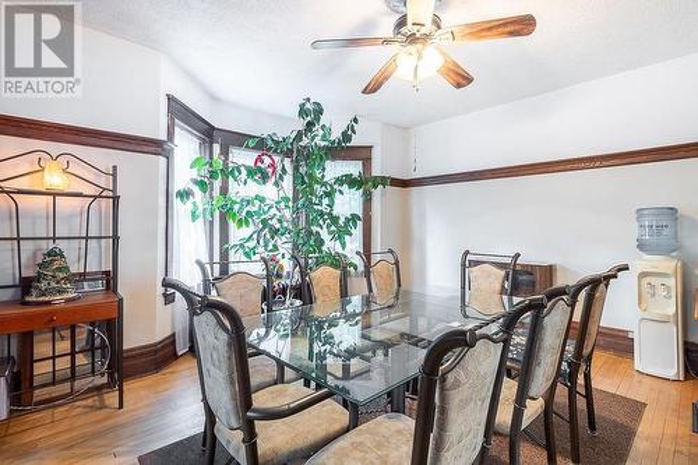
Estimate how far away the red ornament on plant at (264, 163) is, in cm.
372.5
